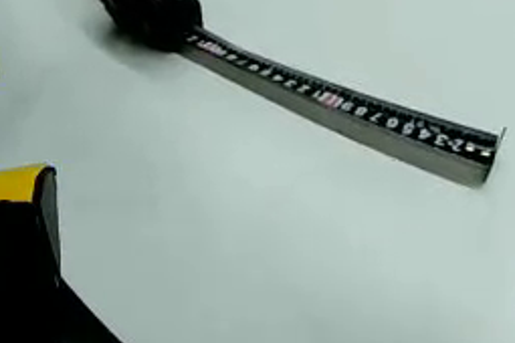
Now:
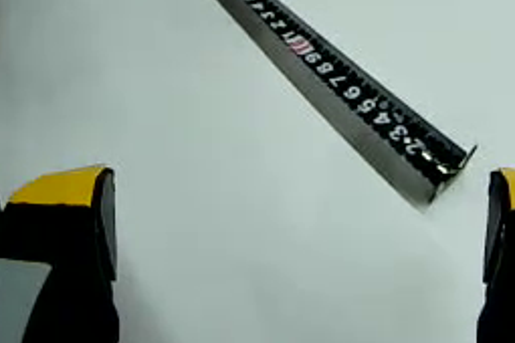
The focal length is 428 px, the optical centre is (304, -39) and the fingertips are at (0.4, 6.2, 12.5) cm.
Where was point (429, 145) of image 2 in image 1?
[468, 140]
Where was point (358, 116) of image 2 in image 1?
[405, 138]
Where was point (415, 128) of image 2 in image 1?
[451, 132]
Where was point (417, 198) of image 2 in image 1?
[470, 181]
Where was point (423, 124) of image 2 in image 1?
[456, 127]
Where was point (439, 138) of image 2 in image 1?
[473, 132]
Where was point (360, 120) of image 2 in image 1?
[408, 140]
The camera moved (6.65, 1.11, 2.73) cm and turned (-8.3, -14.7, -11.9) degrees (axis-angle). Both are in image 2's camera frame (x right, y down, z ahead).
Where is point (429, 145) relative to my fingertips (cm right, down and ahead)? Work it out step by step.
Same point in image 1: (468, 140)
Lens distortion: large, but it mostly cancels out here
With the camera's turn undone = (468, 140) rotated by (8.3, 14.7, 11.9) degrees = (556, 132)
Disparity in x = 556 − 429 = 127 px
Pixels from centre = 556 − 304 = 252 px
Depth = (focal length × move right − pixels from centre × move ahead) ÷ disparity = (428 × 6.65 − 252 × 2.73) ÷ 127 = (2846.2 − 687.96) ÷ 127 = 2158.24 ÷ 127 = 17.0 cm
Right of the camera ≈ 5.5 cm
Down from the camera ≈ 8.1 cm
Offset = (right, down, depth) − fingertips = (5.5, 8.1, 17.0) − (0.4, 6.2, 12.5) = (5.1, 1.9, 4.5) cm
Would the fingertips close on that exact spot? no
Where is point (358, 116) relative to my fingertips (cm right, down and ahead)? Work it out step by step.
Same point in image 1: (405, 138)
Lens distortion: large, but it mostly cancels out here
With the camera's turn undone = (405, 138) rotated by (8.3, 14.7, 11.9) degrees = (486, 110)
Disparity in x = 486 − 358 = 128 px
Pixels from centre = 486 − 304 = 182 px
Depth = (focal length × move right − pixels from centre × move ahead) ÷ disparity = (428 × 6.65 − 182 × 2.73) ÷ 128 = (2846.2 − 496.86) ÷ 128 = 2349.34 ÷ 128 = 18.4 cm
Right of the camera ≈ 2.4 cm
Down from the camera ≈ 7.0 cm
Offset = (right, down, depth) − fingertips = (2.4, 7.0, 18.4) − (0.4, 6.2, 12.5) = (2.0, 0.8, 5.9) cm
Would the fingertips close on that exact spot? no
